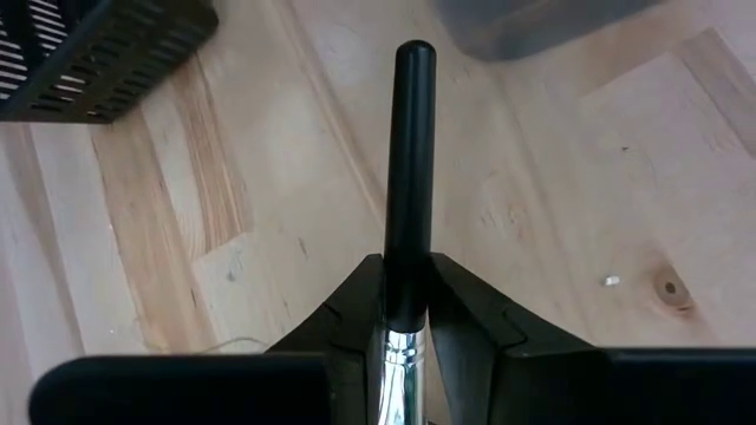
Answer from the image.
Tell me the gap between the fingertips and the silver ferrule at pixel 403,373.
26mm
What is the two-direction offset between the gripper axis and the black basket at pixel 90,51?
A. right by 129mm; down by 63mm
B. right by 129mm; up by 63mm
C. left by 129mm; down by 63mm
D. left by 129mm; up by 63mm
D. left by 129mm; up by 63mm
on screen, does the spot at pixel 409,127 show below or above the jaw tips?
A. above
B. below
A. above
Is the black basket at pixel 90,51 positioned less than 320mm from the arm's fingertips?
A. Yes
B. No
A. Yes
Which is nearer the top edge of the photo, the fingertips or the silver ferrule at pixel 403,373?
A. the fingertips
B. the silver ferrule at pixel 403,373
A. the fingertips
